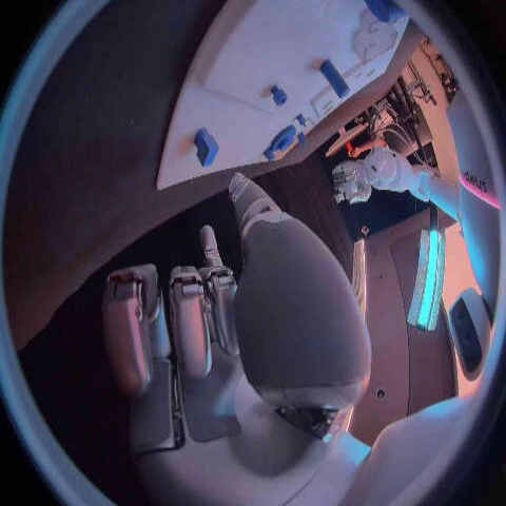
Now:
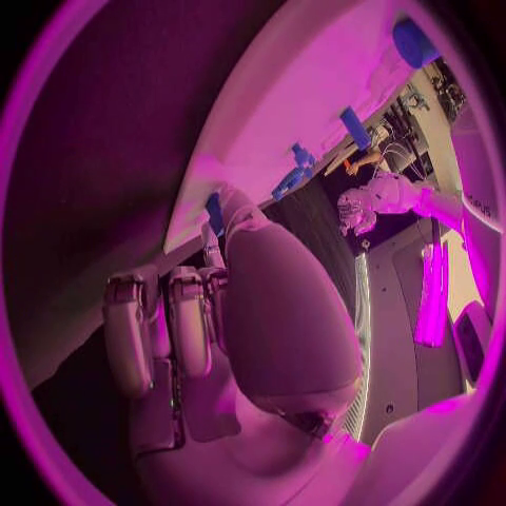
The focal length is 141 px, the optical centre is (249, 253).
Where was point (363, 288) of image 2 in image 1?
[360, 274]
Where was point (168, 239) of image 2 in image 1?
[160, 177]
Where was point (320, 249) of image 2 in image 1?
[319, 229]
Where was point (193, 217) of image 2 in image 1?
[184, 153]
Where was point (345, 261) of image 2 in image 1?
[343, 245]
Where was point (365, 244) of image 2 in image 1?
[364, 230]
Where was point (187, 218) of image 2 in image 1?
[177, 155]
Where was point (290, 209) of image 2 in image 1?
[289, 186]
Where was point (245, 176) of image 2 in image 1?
[231, 121]
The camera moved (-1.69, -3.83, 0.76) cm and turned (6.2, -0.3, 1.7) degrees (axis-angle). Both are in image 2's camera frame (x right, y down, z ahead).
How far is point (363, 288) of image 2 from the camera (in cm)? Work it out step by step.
Same point in image 1: (360, 274)
Lens distortion: too large to triangulate
Depth: about 186.6 cm
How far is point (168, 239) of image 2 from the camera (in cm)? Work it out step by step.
Same point in image 1: (160, 177)
Lens distortion: too large to triangulate
Depth: about 12.3 cm
